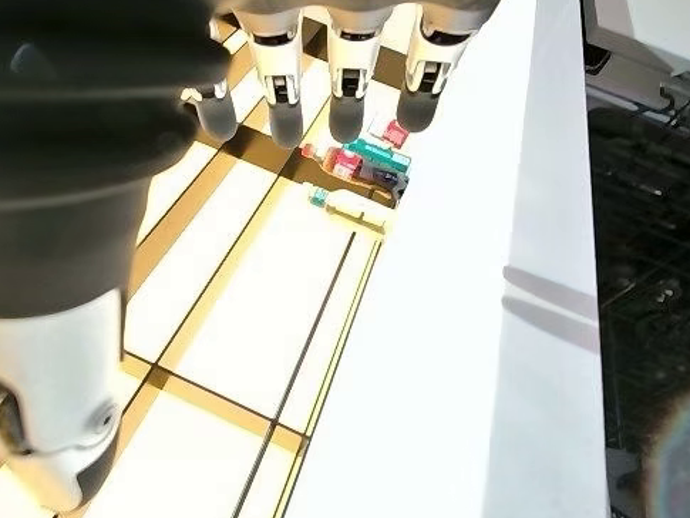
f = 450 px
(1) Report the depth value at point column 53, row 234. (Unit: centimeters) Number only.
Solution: 5.3
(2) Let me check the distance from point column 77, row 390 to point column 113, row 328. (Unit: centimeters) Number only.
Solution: 1.2
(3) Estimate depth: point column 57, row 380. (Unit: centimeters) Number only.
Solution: 6.6
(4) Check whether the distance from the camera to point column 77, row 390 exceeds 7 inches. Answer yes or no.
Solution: no
